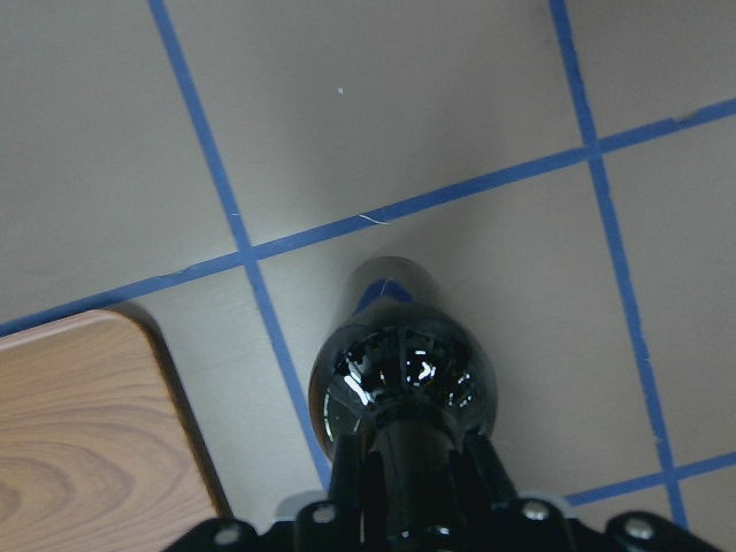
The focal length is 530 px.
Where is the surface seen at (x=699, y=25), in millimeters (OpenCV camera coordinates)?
(213, -164, 344)

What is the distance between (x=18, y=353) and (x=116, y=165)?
166 mm

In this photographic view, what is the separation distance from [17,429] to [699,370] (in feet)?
1.696

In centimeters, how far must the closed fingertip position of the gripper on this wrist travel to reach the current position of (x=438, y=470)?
2.9

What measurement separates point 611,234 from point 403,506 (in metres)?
0.307

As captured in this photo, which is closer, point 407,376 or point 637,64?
point 407,376

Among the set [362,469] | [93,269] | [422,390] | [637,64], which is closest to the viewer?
[362,469]

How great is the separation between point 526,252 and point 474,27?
0.155 m

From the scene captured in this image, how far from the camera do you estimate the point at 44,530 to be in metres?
0.430

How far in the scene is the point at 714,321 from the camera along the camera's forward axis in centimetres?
37.6

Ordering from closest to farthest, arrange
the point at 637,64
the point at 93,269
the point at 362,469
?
the point at 362,469 < the point at 637,64 < the point at 93,269

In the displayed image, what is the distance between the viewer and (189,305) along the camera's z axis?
15.47 inches

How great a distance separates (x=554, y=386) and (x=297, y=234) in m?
0.218

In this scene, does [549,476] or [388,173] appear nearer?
[388,173]

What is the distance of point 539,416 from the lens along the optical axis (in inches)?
15.51

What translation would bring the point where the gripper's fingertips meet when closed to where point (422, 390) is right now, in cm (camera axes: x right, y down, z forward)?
(0.5, -2.0, 1.7)

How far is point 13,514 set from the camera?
16.89 inches

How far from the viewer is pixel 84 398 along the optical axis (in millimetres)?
409

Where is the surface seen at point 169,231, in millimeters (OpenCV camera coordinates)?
(-146, -34, 386)

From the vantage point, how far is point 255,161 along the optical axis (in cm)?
37.4

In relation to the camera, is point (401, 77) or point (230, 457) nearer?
point (401, 77)

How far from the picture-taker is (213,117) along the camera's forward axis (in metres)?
0.371

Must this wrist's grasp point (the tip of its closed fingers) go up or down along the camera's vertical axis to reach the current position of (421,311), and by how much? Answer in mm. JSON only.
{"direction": "up", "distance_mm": 45}

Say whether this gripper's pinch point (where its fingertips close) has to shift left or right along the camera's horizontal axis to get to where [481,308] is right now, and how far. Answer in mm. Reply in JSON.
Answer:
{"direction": "right", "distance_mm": 67}

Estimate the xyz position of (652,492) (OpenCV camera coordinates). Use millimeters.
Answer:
(211, 161, 399)

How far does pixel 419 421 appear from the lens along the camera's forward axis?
0.514 feet

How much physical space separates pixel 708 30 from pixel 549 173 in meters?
0.134
